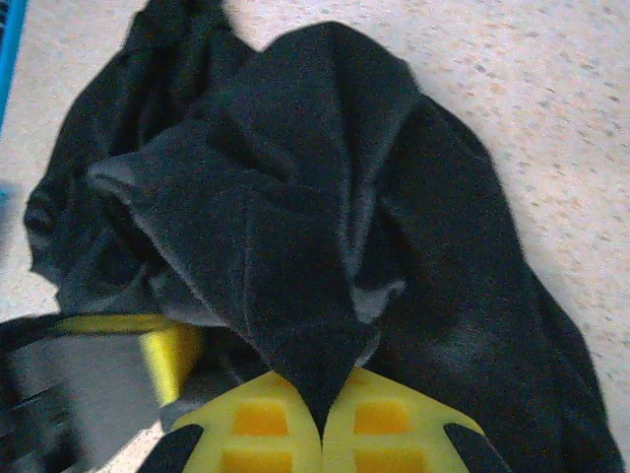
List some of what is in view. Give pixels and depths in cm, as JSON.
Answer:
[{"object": "tabletop", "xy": [551, 118], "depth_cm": 18.8}]

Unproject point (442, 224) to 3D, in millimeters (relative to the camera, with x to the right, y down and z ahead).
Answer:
(60, -8, 183)

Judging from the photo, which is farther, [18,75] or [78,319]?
[18,75]

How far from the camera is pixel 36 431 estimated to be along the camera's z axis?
0.477ft

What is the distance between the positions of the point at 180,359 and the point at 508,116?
20.3cm

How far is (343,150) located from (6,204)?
50.5cm

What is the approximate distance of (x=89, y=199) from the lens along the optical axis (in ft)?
1.127

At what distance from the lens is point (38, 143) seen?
461 millimetres

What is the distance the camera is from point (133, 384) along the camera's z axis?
161 millimetres

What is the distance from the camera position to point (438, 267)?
17.9cm

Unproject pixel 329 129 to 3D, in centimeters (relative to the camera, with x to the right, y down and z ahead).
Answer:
(0.6, -5.4, 18.8)

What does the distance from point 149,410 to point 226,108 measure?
6.12 inches

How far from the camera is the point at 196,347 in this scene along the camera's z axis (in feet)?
0.652

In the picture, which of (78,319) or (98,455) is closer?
(98,455)

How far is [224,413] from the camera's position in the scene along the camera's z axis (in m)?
0.068

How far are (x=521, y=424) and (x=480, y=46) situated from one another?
19.0 cm

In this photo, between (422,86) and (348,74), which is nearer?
(348,74)

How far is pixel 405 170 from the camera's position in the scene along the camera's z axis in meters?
0.194
